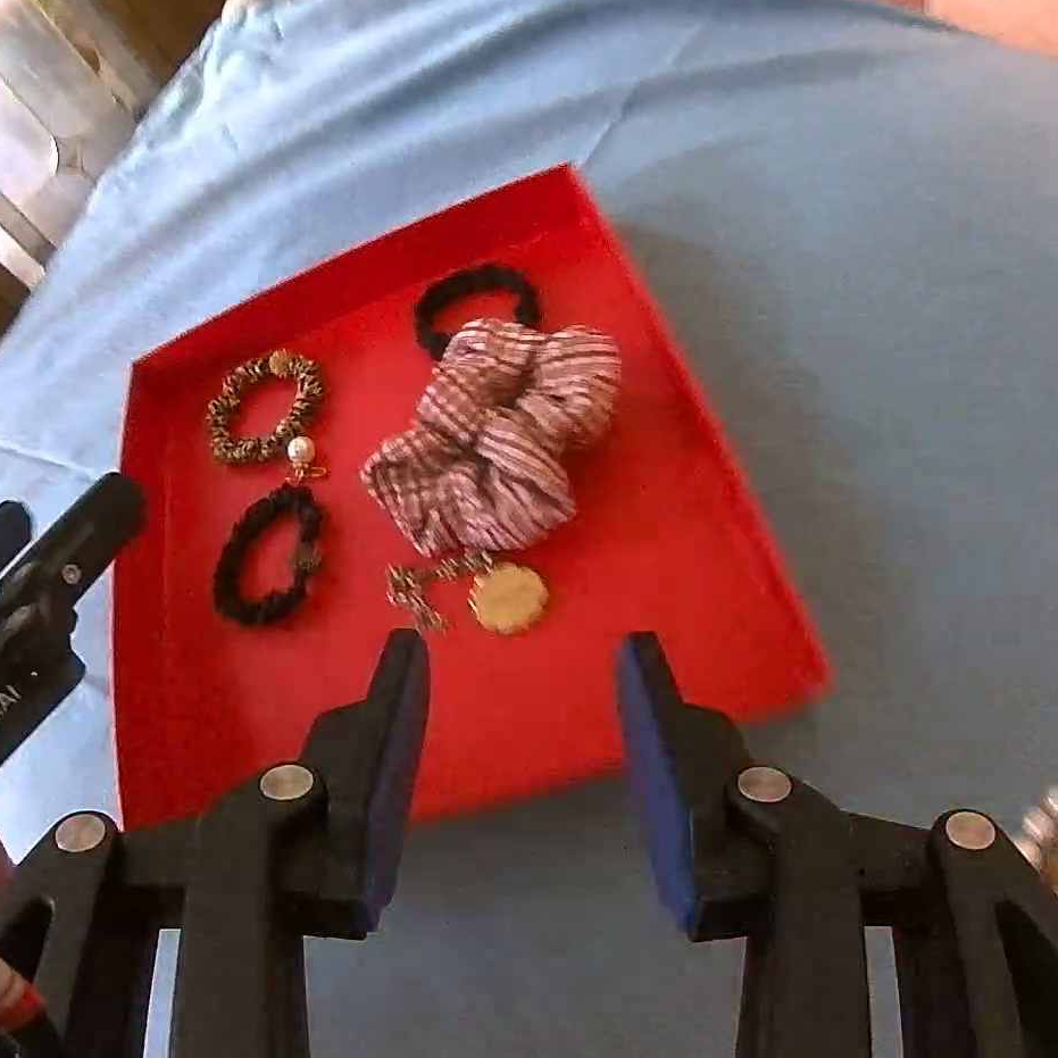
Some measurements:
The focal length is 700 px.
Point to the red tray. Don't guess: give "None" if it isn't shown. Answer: (260,707)
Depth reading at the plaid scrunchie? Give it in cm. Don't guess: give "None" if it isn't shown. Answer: It's about 22.7cm away.
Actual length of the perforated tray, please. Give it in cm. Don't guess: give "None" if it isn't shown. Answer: None
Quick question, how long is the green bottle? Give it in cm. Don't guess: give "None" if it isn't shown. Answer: None
